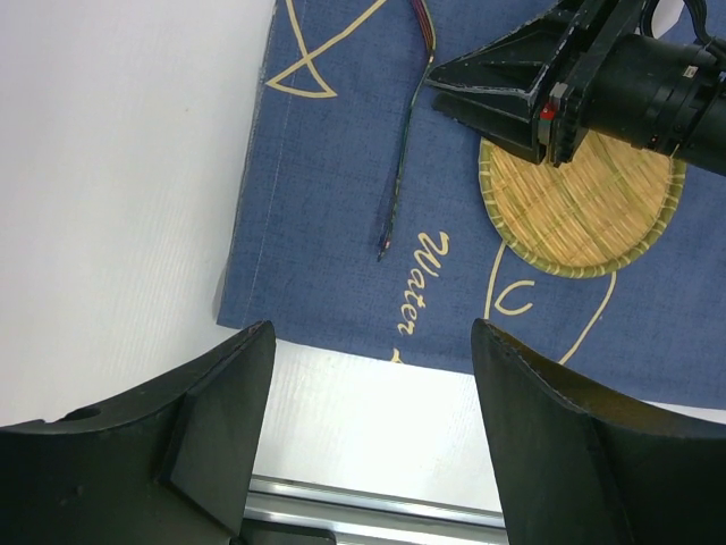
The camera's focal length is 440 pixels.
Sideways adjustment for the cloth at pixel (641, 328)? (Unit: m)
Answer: right: 0.242
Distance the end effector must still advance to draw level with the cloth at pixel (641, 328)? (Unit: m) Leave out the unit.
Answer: 0.137
